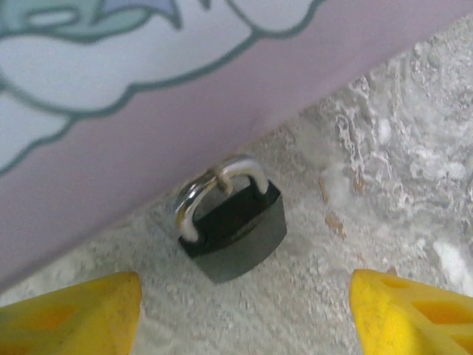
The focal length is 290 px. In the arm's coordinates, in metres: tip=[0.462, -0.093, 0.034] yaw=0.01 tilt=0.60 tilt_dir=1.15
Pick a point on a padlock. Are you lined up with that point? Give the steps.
Padlock: pixel (235, 231)
Spot straight below the gripper: (237, 281)
Offset right in the image ≈ -0.004 m
Offset up in the image ≈ 0.018 m
Image right, in the arm's axes = (cos(yaw), sin(yaw)) = (cos(0.01), sin(0.01)) = (1.000, 0.010)
Image up, in the arm's axes = (-sin(yaw), cos(yaw)) = (-0.010, 1.000)
Move = offset right * image right + offset up * image up = -0.004 * (1.000, 0.010) + 0.018 * (-0.010, 1.000) = (-0.004, 0.018) m
New position = tip + move = (0.462, -0.093) + (-0.004, 0.018) = (0.458, -0.075) m
Length of the move = sqrt((-0.004)^2 + 0.018^2) = 0.018 m
Lined up (within 0.02 m)? 0.018 < 0.02, so yes
